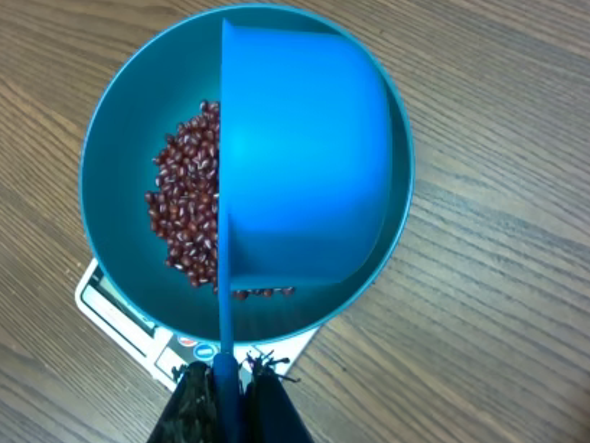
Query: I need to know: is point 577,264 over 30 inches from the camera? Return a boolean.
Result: False
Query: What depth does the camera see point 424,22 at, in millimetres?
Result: About 323 millimetres from the camera.
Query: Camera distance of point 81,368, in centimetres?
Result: Close to 33.2 centimetres.
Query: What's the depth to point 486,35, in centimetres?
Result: That's 31.6 centimetres.
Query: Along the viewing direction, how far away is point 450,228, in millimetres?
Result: Approximately 307 millimetres.
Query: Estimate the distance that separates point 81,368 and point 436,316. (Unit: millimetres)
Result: It comes to 252 millimetres.
